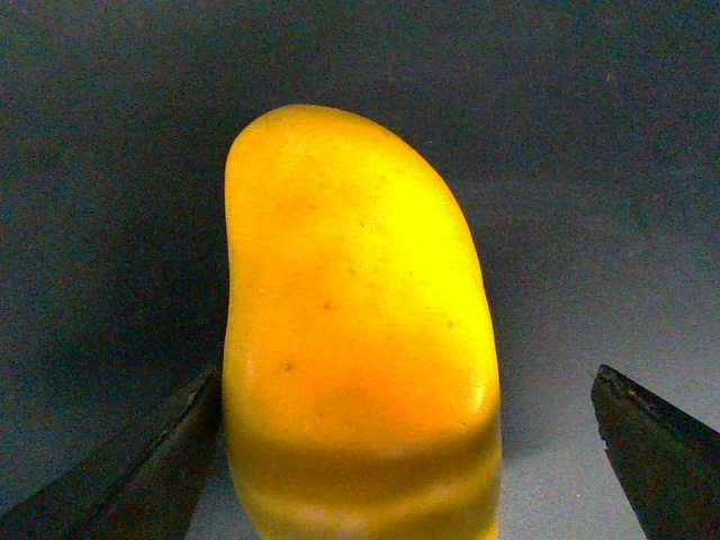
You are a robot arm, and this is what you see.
- pixel (539, 201) range from camera (cm): 14.6
- pixel (656, 231) or the mango located at (360, 326) nearer camera: mango located at (360, 326)
- range pixel (687, 100) to pixel (406, 176) (cm): 13.1
- lens-to-pixel (434, 69) distance (cm): 14.9
- estimated depth of pixel (309, 143) (cm): 8.8
- measured depth of pixel (687, 100) (cm): 15.5
- distance from pixel (656, 231) to the mango located at (360, 326) (cm): 12.3
- pixel (406, 176) depth estimate (cm): 8.9
